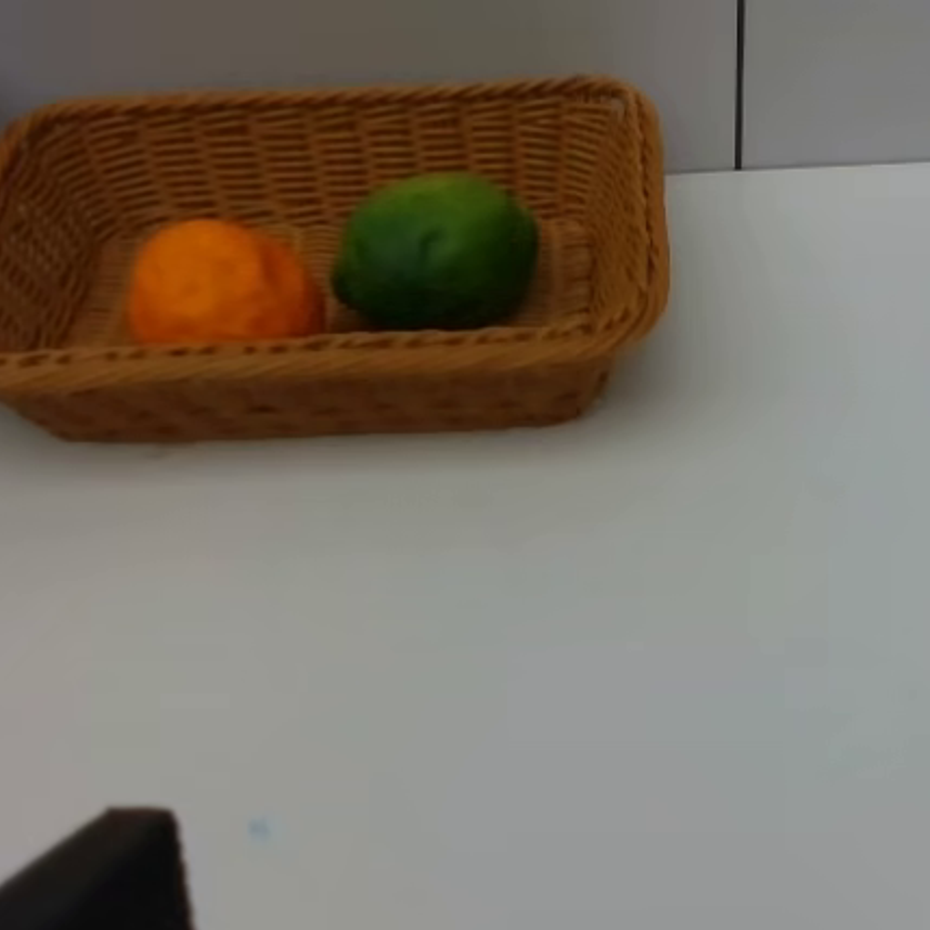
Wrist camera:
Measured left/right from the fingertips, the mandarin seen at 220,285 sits 6.1 inches to the left.
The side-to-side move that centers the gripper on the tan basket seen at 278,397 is 5.4 inches to the left.
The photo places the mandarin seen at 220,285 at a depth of 19.9 inches.
